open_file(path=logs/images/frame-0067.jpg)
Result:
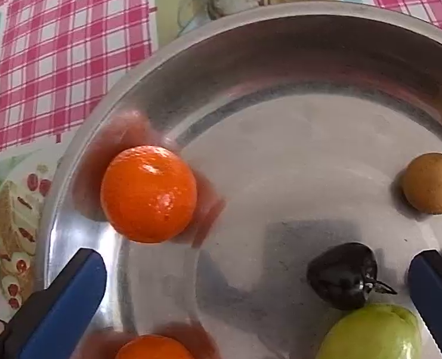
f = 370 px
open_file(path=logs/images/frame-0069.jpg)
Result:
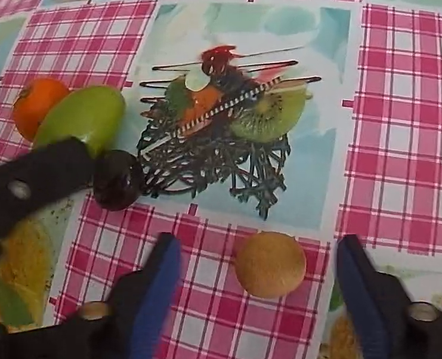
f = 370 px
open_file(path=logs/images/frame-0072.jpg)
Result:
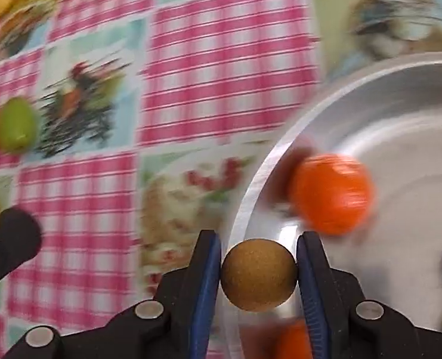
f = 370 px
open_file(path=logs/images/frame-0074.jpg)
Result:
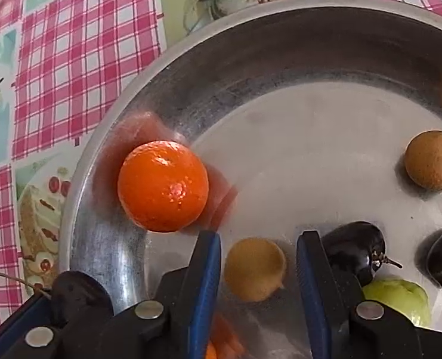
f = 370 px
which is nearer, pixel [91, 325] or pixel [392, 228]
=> Pixel [91, 325].
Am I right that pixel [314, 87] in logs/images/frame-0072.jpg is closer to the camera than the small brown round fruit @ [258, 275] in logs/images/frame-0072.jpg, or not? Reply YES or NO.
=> NO.
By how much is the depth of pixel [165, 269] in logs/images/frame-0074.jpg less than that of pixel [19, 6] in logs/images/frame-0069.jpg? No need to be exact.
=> 9 centimeters.
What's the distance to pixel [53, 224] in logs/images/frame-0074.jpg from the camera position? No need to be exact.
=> 21 centimeters.
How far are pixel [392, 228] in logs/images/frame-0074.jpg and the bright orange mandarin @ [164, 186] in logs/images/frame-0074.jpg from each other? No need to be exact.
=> 10 centimeters.
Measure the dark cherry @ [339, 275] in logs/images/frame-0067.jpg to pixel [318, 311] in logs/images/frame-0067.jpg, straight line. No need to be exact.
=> 3 centimeters.
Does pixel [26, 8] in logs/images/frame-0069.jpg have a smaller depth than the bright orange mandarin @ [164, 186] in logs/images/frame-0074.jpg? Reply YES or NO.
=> NO.
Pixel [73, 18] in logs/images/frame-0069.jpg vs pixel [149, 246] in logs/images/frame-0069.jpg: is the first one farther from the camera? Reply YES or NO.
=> YES.
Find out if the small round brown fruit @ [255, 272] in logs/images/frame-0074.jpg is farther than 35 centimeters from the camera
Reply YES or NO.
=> NO.
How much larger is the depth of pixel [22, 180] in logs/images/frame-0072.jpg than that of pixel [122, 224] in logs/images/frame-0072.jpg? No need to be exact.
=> 4 centimeters.
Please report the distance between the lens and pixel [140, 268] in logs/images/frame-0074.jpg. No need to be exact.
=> 18 centimeters.
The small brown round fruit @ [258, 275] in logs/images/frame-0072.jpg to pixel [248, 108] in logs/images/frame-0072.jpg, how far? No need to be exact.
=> 14 centimeters.
